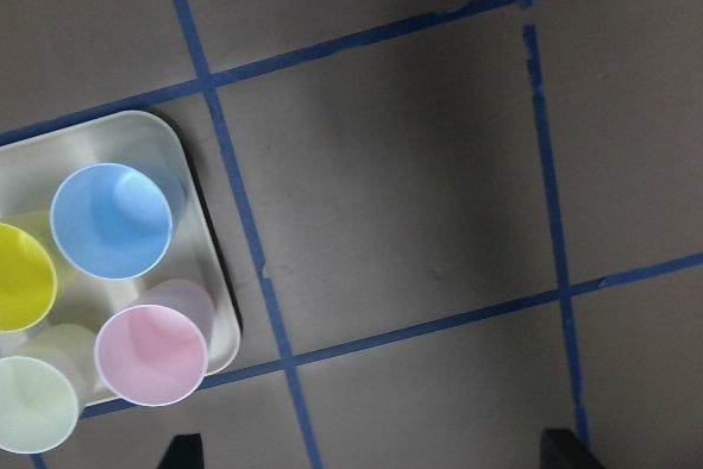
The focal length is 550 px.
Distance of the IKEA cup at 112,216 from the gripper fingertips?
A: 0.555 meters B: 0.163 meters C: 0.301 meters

C

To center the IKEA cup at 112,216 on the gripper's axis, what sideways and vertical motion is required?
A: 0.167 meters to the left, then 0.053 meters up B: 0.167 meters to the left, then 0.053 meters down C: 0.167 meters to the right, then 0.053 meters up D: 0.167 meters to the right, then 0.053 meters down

A

